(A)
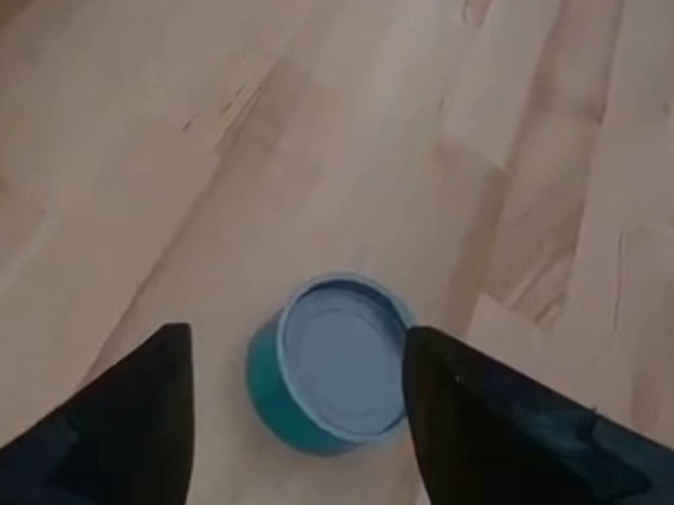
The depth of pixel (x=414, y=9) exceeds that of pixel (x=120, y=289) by 15.2 cm.
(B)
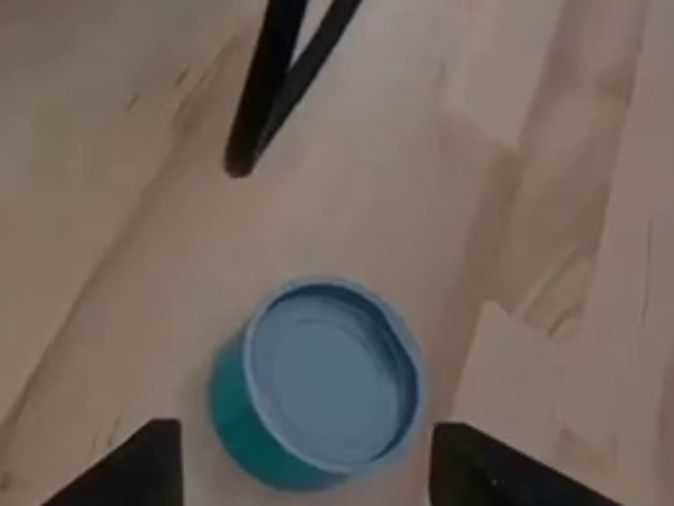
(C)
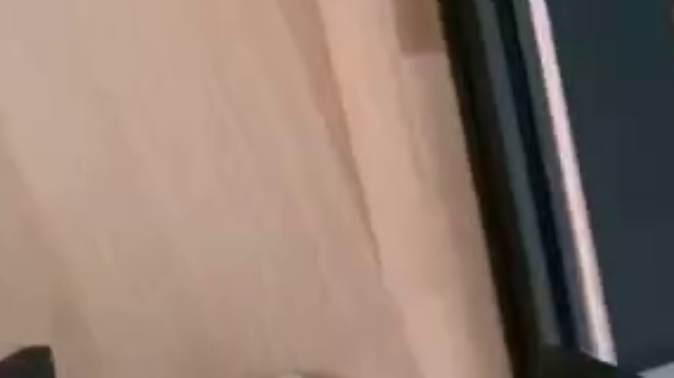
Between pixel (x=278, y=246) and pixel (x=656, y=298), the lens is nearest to pixel (x=278, y=246).
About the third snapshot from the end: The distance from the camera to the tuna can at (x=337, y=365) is 27.7 cm.
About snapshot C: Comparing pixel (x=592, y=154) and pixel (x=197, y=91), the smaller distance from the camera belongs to pixel (x=197, y=91).
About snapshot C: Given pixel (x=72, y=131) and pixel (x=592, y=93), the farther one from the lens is pixel (x=592, y=93).
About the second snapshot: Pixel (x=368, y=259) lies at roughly 33.4 cm from the camera.
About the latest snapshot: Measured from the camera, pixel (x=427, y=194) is 25.2 cm away.
